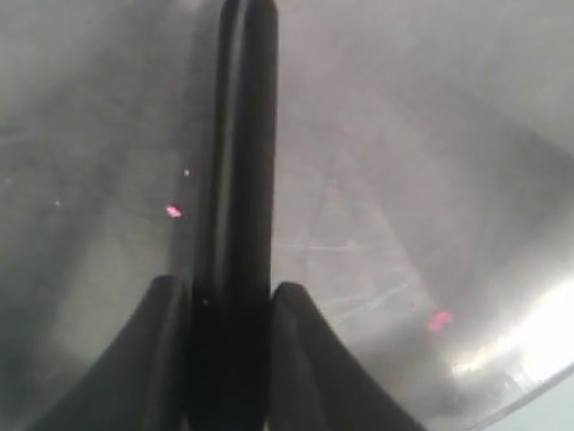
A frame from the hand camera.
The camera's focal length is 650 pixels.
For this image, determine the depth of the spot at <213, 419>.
11.2cm
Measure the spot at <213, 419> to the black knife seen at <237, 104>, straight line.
5.6cm
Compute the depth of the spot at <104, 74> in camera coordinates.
12.7cm
